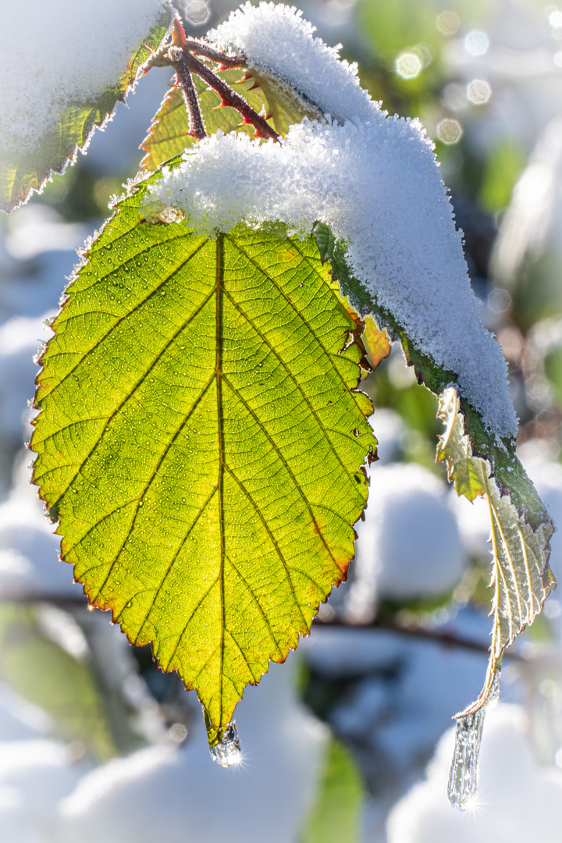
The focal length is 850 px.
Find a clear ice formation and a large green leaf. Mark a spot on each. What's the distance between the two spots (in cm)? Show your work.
Clear ice formation: pixel (467, 754), depth ≈ 11.4 cm
Large green leaf: pixel (204, 443), depth ≈ 9.9 cm
Difference in the image plane ≈ 5.4 cm
Depth difference = 11.4 − 9.9 = 1.5 cm
Distance = √(difference in the image plane² + depth difference²) = √(5.4² + 1.5²) = 5.6 cm
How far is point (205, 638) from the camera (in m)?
0.101
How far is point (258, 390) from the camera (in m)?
0.098
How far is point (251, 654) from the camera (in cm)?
10.2
